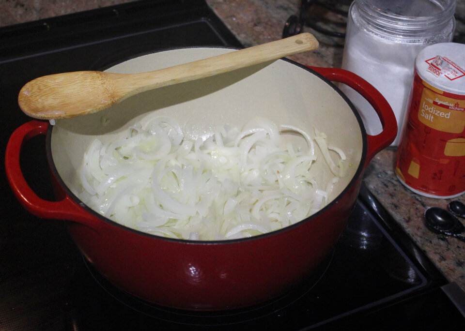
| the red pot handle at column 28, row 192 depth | 611 millimetres. |
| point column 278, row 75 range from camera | 780 millimetres. |
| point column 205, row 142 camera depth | 831 millimetres. |
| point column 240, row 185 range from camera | 798 millimetres. |
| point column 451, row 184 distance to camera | 788 millimetres. |
